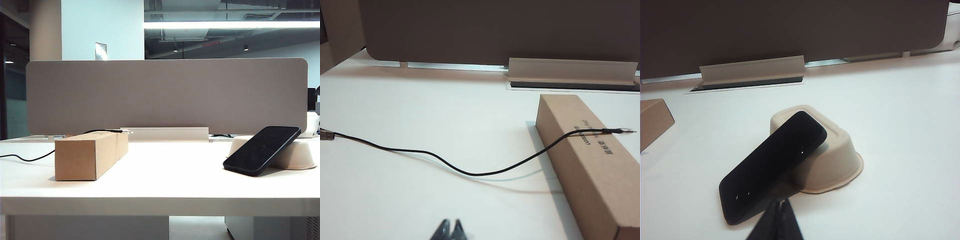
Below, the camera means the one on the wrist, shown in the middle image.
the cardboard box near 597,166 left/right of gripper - right
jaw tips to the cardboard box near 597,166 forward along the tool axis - 15.5 centimetres
